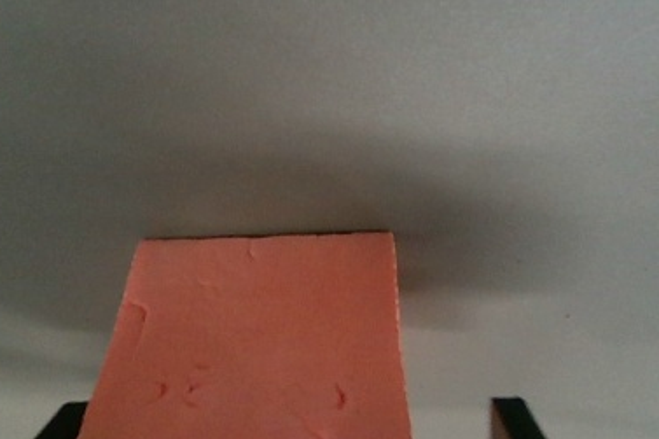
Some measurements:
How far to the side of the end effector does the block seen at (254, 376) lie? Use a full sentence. The lateral move that lines the hand up with the block seen at (254, 376) is 0.6 cm to the left.
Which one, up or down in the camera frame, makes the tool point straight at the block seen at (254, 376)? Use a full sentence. For pointing at the block seen at (254, 376), the required shift in the wrist image is up.
